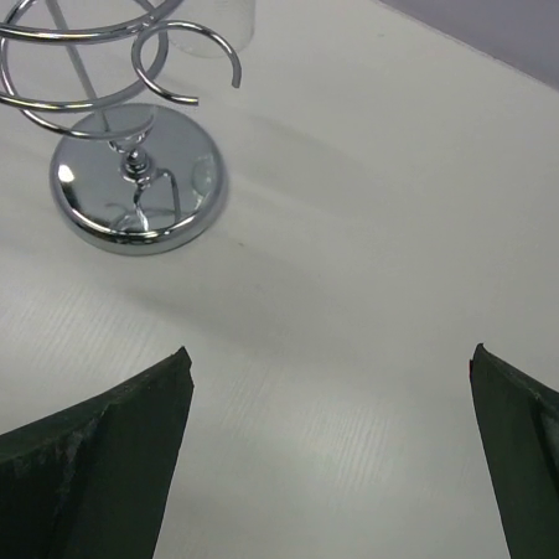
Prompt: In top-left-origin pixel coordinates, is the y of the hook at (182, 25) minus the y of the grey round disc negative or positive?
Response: negative

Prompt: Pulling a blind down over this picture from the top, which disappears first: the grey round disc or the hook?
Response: the hook

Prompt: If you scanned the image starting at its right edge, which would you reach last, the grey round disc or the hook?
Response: the grey round disc

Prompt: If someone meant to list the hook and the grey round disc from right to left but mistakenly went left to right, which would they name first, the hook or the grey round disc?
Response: the grey round disc

